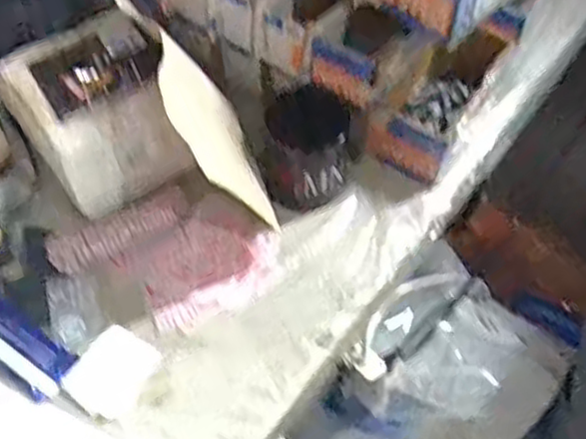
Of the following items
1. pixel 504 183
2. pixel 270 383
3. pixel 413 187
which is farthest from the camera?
pixel 504 183

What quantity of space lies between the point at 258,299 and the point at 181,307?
0.233ft

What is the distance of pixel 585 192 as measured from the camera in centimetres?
135.2

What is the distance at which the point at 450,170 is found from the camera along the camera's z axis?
2.480 feet

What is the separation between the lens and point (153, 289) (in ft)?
2.292

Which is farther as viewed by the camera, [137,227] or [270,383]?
[137,227]

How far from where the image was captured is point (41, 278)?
68.2cm

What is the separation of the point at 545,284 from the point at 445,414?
761 mm

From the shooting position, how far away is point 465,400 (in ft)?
2.690

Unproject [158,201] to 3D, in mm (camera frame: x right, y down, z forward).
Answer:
(-131, -18, 731)

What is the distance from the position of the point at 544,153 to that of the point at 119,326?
95.5 cm

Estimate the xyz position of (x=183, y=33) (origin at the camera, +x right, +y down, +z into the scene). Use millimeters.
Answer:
(-116, -197, 798)

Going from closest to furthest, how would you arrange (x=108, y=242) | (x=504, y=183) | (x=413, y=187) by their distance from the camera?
1. (x=108, y=242)
2. (x=413, y=187)
3. (x=504, y=183)

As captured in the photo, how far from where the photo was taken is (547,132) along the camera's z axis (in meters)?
1.350

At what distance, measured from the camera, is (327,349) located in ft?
2.201

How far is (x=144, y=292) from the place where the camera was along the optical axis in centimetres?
69.7

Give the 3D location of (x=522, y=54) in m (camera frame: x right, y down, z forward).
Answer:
(0.254, -0.183, 0.831)

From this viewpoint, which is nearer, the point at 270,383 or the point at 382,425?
the point at 270,383

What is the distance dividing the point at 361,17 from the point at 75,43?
0.268m

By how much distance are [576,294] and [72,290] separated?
1.069 m

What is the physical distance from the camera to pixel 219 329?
0.679m

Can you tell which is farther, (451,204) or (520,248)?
(520,248)

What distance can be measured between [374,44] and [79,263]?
33.6 centimetres
